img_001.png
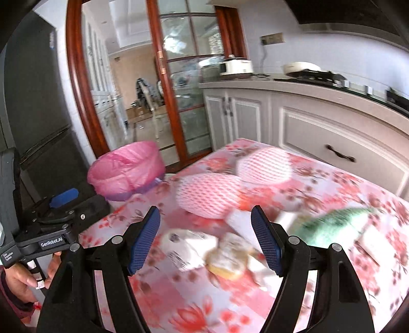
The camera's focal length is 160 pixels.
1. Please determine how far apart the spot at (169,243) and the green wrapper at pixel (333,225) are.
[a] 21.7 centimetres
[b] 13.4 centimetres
a
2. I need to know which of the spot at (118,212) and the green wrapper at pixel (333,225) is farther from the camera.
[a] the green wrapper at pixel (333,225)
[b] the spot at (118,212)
b
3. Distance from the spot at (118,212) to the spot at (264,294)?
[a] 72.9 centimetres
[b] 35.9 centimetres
b
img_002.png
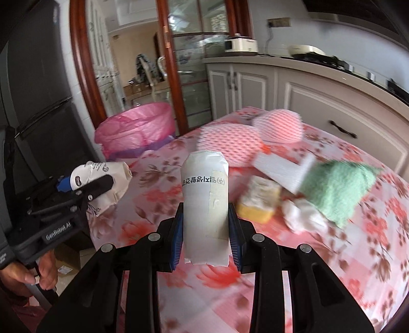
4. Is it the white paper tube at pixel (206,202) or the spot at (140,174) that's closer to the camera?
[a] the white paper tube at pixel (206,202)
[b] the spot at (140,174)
a
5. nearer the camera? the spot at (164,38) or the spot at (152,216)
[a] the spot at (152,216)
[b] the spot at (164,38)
a
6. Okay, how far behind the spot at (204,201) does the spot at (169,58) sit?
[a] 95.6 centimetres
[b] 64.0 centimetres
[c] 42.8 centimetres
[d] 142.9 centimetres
a
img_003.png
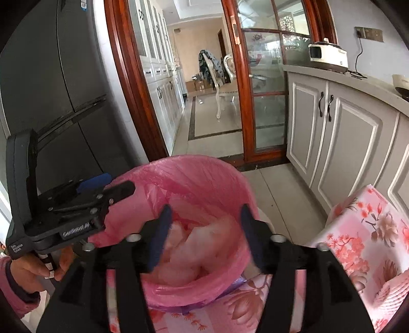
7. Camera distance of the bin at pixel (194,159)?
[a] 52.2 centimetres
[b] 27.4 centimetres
b
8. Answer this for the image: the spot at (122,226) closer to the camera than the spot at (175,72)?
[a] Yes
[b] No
a
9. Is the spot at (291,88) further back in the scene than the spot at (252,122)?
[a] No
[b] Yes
a
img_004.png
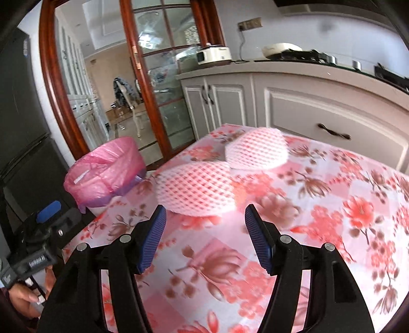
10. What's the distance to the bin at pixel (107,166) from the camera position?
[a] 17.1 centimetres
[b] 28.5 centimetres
b
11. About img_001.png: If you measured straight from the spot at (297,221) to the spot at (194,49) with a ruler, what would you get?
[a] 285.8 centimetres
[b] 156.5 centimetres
b
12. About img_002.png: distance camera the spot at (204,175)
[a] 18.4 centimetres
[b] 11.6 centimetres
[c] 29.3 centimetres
b
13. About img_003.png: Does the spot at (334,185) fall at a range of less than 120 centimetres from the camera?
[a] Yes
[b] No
a
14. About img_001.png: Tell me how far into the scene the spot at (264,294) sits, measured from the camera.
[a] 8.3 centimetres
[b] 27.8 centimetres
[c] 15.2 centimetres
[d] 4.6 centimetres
c
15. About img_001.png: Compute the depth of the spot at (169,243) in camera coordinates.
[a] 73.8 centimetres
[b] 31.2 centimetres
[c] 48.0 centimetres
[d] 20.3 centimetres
d
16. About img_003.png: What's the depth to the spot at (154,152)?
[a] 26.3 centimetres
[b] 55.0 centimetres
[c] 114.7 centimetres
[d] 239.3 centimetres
c
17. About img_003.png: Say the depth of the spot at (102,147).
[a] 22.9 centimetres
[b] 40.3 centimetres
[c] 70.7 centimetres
c
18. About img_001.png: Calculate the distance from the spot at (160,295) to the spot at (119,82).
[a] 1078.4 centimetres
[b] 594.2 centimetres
b
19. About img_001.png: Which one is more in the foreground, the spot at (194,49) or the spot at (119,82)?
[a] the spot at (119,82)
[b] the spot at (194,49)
b
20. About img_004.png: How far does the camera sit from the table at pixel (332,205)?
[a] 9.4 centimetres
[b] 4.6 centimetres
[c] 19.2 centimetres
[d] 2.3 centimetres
c
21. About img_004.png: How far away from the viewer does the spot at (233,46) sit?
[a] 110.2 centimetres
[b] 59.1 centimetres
a
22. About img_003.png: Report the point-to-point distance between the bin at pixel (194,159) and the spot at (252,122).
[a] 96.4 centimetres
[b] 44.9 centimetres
a
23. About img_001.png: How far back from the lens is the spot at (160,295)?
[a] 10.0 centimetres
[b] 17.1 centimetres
b
